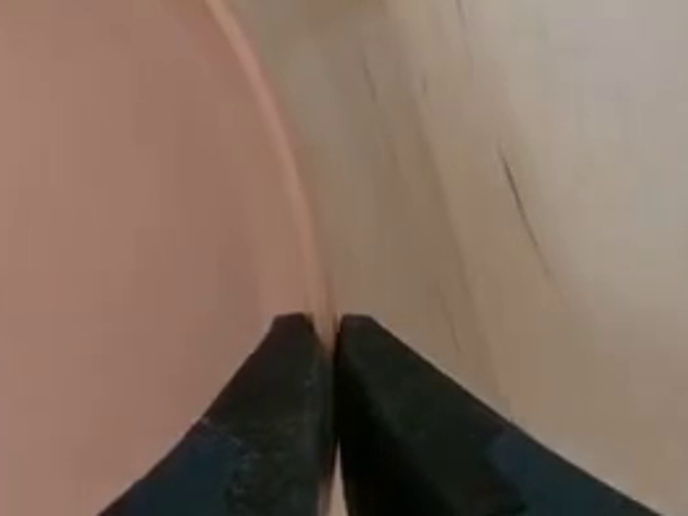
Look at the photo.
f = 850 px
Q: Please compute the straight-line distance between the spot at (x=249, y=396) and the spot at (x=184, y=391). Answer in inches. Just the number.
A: 2.1
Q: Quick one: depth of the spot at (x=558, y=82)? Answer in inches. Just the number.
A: 6.7
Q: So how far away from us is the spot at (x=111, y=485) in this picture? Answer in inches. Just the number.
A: 5.4
